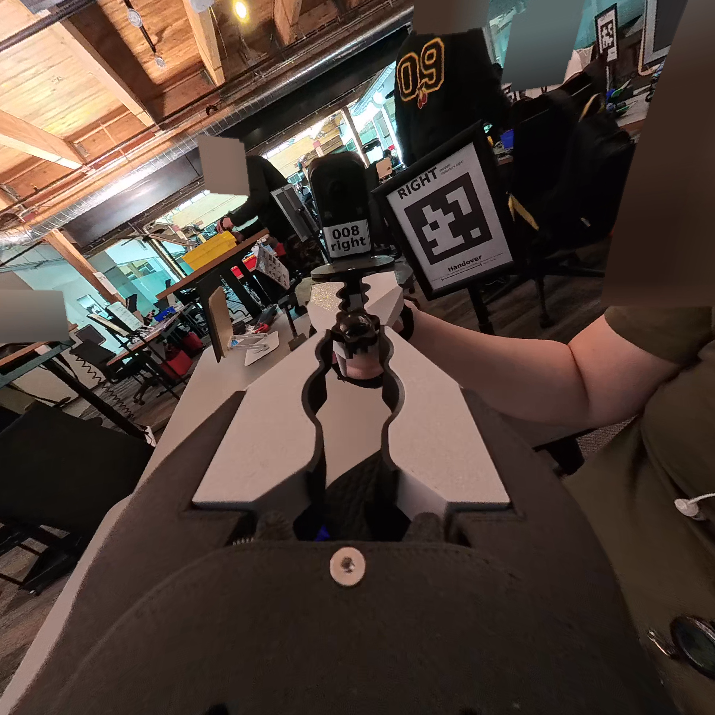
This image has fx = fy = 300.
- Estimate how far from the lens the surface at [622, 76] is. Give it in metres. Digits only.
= 2.706
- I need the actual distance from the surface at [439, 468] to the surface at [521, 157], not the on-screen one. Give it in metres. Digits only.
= 1.308
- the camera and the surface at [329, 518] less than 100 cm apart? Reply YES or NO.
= YES
